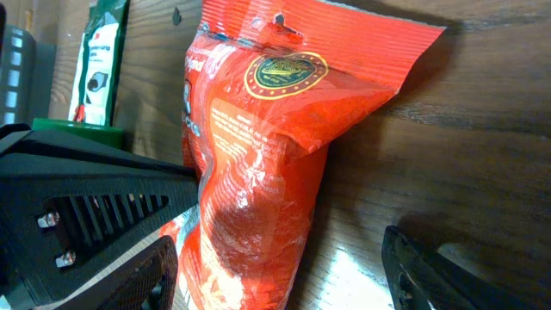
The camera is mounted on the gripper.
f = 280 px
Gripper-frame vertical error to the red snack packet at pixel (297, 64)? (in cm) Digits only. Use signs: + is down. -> -5.9
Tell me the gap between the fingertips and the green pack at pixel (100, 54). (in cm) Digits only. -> 30.2
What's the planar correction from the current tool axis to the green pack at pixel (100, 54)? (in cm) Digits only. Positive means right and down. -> -18.3, -4.5
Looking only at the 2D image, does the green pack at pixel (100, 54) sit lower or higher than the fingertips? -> higher
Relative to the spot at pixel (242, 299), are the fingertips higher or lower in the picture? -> higher
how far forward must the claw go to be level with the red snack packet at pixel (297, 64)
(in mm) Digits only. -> 27
